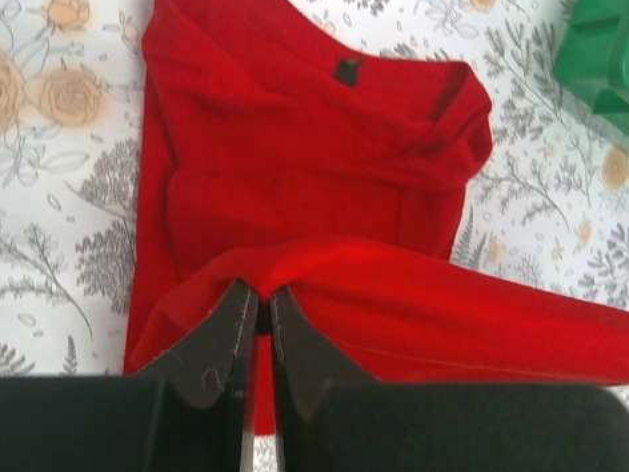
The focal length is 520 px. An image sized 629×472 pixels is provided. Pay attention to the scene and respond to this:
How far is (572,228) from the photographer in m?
0.466

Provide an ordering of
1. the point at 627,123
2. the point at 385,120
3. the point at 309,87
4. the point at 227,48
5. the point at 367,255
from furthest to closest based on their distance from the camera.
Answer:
1. the point at 627,123
2. the point at 385,120
3. the point at 309,87
4. the point at 227,48
5. the point at 367,255

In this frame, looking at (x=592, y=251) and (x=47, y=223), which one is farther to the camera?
(x=592, y=251)

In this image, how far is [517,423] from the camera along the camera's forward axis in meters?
0.034

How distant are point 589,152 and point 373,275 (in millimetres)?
369

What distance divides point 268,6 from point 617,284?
428 mm

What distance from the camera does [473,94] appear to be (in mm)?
359

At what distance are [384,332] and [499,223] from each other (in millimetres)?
263

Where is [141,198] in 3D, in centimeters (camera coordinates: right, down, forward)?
(-8.8, -1.9, 25.9)

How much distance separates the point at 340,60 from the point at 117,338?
20.1cm

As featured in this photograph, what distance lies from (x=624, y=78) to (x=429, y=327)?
0.274 m

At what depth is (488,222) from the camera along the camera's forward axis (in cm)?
40.7

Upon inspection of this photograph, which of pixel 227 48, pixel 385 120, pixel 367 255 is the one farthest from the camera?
pixel 385 120

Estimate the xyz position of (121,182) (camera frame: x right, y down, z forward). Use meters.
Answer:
(-0.098, -0.027, 0.257)

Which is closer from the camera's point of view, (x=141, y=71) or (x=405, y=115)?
(x=141, y=71)

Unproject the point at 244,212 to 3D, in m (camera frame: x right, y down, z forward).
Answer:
(-0.038, -0.013, 0.283)

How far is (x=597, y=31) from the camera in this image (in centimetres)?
38.9

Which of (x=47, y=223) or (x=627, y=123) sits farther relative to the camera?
(x=627, y=123)

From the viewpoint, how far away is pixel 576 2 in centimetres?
41.6

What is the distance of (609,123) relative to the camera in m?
0.468

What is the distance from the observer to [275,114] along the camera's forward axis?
0.942ft

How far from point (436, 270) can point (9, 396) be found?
0.171 meters

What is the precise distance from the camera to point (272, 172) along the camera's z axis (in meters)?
0.295
